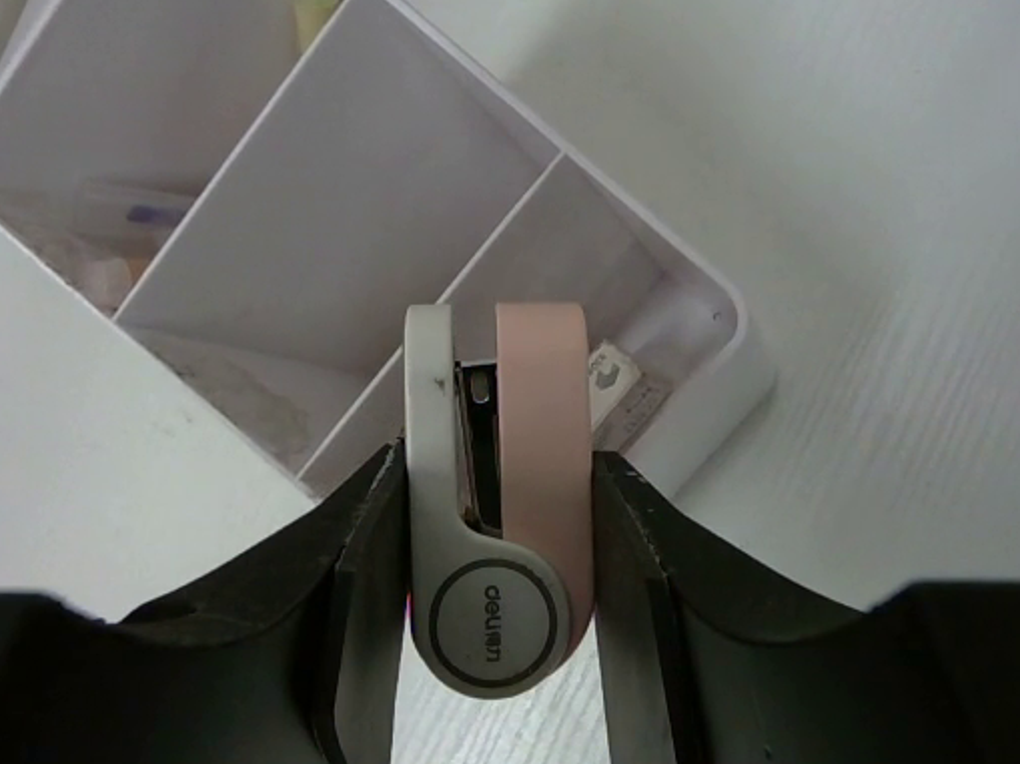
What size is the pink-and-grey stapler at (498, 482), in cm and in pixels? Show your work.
True span: about 5.4 cm
Edges: (496, 360), (503, 697)
Span in pixels = sqrt((503 - 496)^2 + (697 - 360)^2) = 337 px
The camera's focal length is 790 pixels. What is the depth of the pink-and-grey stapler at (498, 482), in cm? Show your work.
Depth = focal length * true span / span in pixels = 790 * 5.4 / 337 = 12.7 cm
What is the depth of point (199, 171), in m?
0.215
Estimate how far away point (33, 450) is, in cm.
35.1
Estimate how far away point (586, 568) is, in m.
0.127
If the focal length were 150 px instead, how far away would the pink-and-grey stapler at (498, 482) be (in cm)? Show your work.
Depth = focal length * true span / span in pixels = 150 * 5.4 / 337 = 2.4 cm
